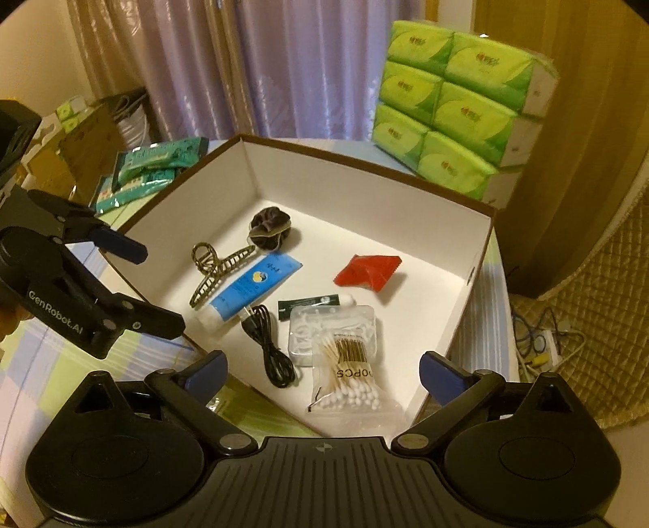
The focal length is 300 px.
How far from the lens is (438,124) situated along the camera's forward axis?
1.233 ft

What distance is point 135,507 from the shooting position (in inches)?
1.27

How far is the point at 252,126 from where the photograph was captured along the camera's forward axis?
128.7 centimetres

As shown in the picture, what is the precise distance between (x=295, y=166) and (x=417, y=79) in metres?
0.237

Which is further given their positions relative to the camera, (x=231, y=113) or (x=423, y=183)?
(x=231, y=113)

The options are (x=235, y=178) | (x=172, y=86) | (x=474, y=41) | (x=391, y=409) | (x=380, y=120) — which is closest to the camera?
(x=391, y=409)

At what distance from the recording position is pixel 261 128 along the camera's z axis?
1323 mm

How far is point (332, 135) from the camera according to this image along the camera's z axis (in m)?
1.365

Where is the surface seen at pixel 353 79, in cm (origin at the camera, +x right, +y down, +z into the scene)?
(12.3, -87.0, 110.6)

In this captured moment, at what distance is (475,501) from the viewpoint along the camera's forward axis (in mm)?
37

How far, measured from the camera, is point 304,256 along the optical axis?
378 millimetres

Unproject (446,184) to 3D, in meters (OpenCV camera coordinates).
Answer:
(0.177, -0.140, 0.402)

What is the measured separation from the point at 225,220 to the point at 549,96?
0.491 metres

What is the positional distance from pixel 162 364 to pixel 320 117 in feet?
4.369

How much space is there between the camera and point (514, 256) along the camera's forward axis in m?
0.695

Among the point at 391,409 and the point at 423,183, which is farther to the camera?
the point at 423,183

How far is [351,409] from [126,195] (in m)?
0.554
